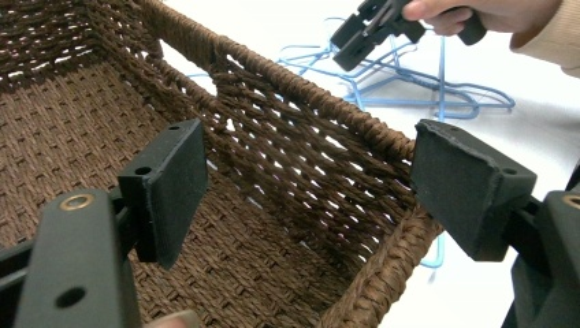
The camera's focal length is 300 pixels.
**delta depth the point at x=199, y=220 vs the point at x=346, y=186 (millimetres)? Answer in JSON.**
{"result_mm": 65}

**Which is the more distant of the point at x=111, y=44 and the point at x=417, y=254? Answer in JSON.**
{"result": "point at x=111, y=44"}

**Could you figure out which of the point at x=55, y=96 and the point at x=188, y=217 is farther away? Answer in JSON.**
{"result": "point at x=55, y=96"}

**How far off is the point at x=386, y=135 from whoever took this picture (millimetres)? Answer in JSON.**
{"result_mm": 120}

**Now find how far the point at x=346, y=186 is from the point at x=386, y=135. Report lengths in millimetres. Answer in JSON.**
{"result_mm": 38}

